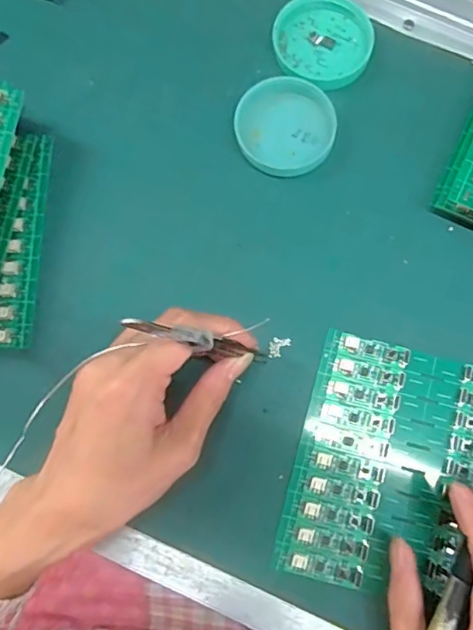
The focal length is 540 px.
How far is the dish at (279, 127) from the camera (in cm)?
34.9
